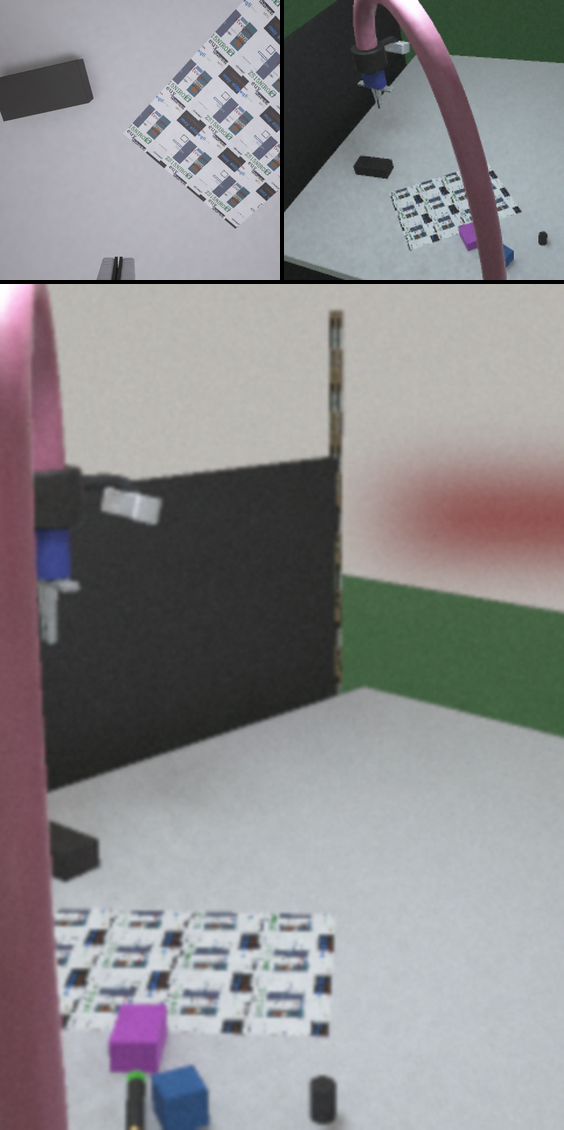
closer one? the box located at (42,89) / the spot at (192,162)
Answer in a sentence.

In the comparison between the box located at (42,89) and the spot at (192,162), the closer to the camera is the box located at (42,89).

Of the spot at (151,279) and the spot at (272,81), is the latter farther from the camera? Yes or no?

no

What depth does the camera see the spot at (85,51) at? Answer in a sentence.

Along the camera's viewing axis, the spot at (85,51) is 0.371 meters out.

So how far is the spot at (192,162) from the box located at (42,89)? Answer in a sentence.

Taking depth into account, the spot at (192,162) and the box located at (42,89) are 0.209 meters apart.

